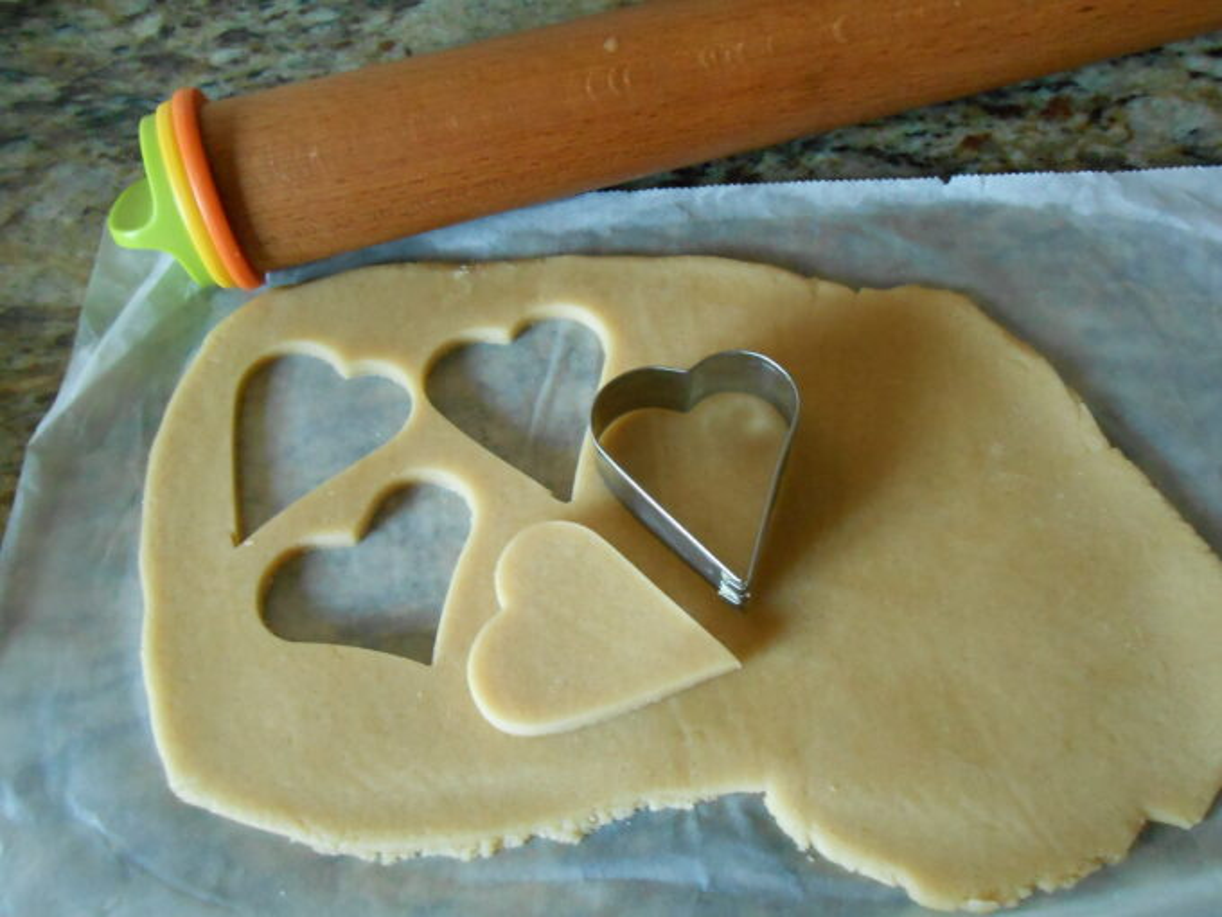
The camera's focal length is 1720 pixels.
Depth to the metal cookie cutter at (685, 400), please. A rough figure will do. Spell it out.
Four hundred eighty-two millimetres.
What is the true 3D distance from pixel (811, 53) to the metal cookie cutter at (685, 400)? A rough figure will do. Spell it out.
One hundred eight millimetres.
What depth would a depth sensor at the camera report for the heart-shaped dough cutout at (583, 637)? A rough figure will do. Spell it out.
Four hundred thirty-five millimetres.
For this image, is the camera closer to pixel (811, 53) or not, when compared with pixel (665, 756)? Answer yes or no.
No.
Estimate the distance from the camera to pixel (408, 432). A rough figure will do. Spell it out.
Four hundred eighty millimetres.
